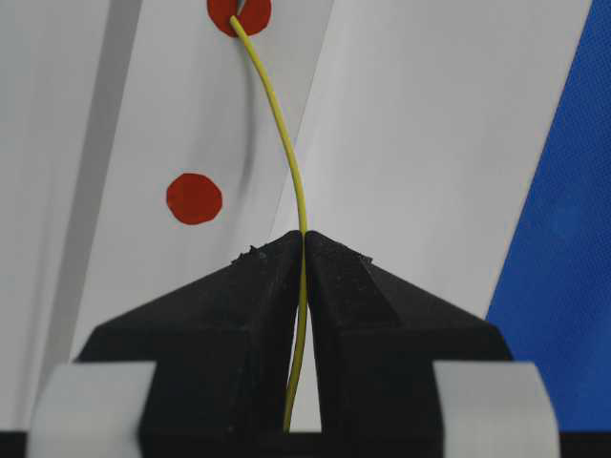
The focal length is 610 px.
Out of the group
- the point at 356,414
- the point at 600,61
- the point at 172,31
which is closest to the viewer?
the point at 356,414

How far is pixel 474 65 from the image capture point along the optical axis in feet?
0.68

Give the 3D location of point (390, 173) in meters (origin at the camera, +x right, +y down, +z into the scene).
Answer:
(0.034, -0.018, 0.213)

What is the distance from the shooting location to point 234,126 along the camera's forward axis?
18.6cm

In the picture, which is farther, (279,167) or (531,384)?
(279,167)

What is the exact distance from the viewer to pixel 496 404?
0.07 meters

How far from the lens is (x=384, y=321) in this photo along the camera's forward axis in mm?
85

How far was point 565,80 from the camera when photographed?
21.3cm

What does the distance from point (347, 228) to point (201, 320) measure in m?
0.14

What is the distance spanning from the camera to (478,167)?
8.47 inches

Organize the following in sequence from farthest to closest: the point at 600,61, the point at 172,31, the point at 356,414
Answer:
the point at 600,61, the point at 172,31, the point at 356,414

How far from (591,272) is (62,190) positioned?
195 millimetres

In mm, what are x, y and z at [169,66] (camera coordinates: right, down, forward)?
(-37, -47, 180)

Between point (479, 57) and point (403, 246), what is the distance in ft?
0.23

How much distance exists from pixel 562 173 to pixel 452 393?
0.584ft

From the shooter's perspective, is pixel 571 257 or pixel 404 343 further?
pixel 571 257

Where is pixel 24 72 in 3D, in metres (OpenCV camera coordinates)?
(-0.087, -0.049, 0.194)

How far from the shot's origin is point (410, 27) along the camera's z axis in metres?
0.20

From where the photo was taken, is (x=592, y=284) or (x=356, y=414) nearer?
(x=356, y=414)

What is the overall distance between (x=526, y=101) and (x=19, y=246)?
182mm

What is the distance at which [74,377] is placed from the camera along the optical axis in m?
0.07

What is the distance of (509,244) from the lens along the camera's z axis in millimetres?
224

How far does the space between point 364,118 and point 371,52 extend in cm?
2.2
